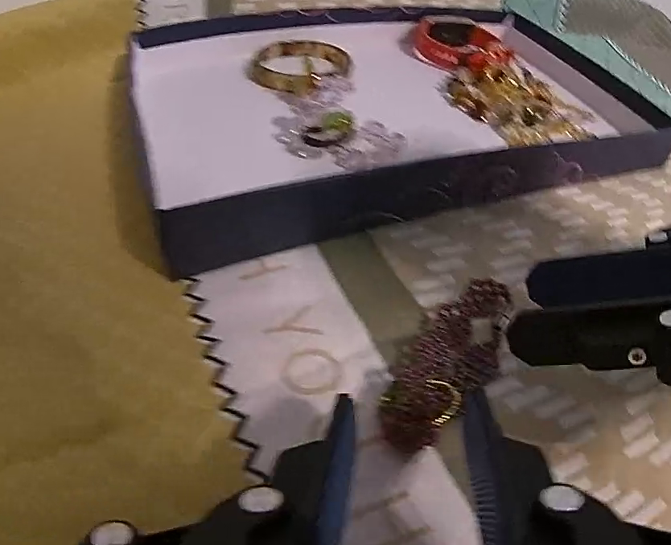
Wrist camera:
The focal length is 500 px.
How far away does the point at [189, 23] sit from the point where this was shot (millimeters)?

Its depth is about 273 mm.

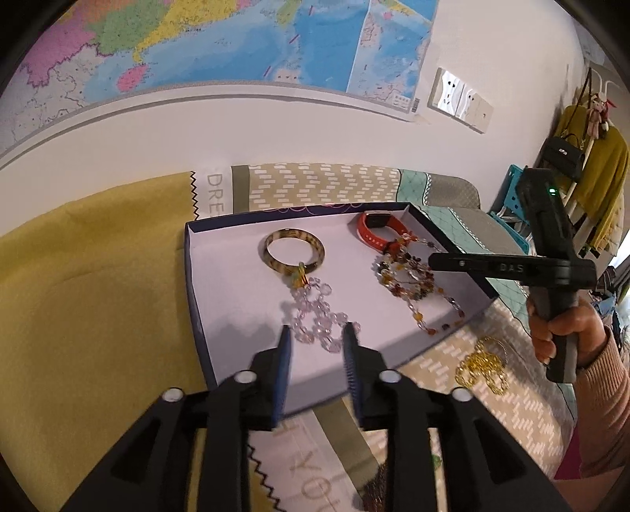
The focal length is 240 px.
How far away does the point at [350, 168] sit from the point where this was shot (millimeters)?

Its depth is about 349 mm.

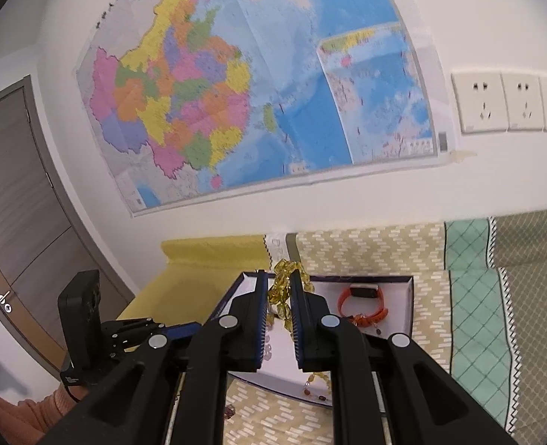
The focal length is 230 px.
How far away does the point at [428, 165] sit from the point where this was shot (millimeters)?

Its depth is about 274 mm.

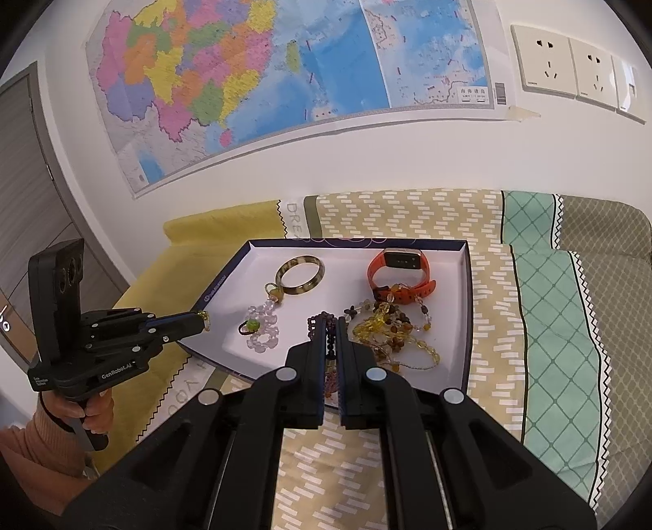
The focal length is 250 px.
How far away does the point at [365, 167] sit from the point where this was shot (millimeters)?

Its depth is about 335 mm.

